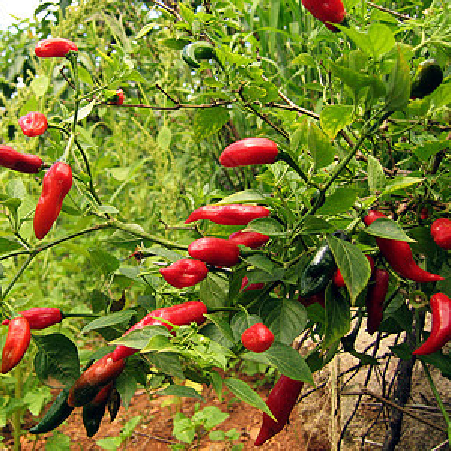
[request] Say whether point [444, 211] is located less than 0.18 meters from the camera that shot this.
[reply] no
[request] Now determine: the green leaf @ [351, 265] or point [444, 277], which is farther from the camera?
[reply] point [444, 277]
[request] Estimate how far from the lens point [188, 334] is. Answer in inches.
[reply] about 13.7 inches
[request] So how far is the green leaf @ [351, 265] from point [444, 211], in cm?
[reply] about 11.8 centimeters
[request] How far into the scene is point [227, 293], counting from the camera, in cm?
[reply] about 40.9 centimeters
